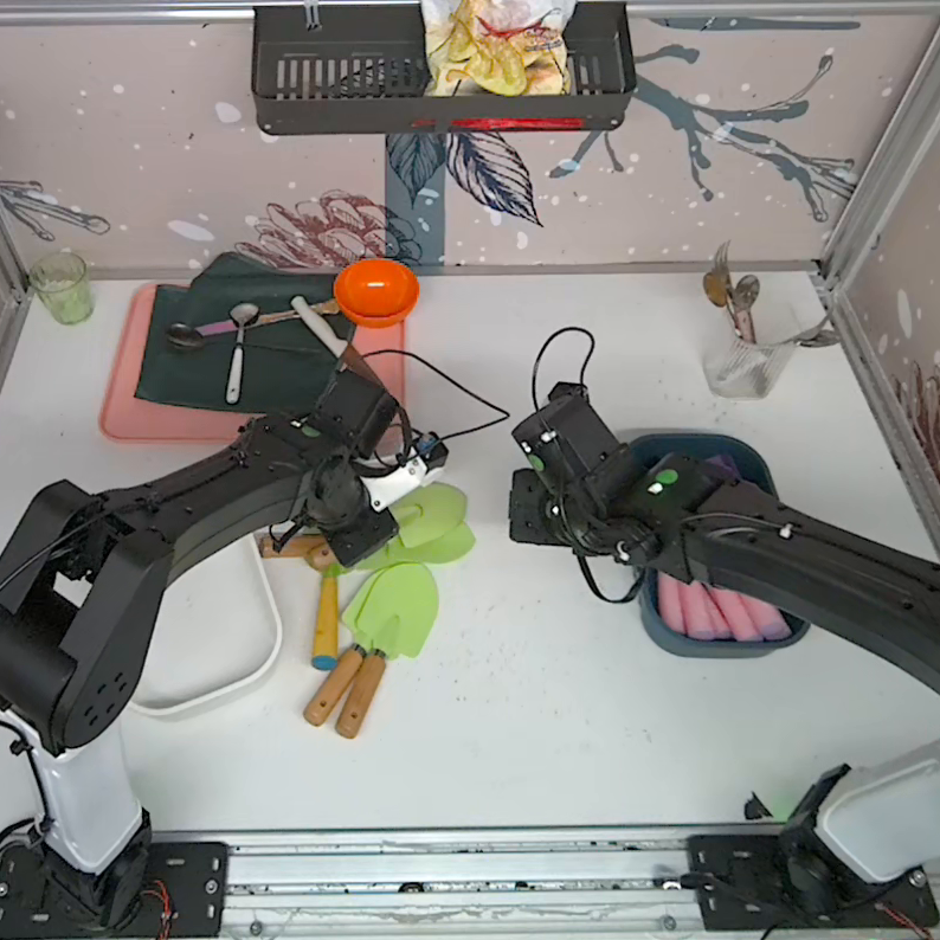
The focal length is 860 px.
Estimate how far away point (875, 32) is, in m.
1.02
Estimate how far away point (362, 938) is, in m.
0.73
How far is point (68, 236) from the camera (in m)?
1.23
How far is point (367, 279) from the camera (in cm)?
115.7
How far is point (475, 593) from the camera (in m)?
0.93
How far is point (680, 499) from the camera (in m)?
0.60
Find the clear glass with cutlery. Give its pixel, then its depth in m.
(738, 365), 1.042 m
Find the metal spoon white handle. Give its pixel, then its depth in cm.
(243, 315), 117.1 cm
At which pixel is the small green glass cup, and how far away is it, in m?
(64, 277), 1.179 m
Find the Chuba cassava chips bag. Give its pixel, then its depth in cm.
(502, 11), 85.0 cm
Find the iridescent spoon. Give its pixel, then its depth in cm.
(184, 334), 114.4 cm
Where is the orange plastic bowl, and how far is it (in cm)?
(372, 290), 117.1 cm
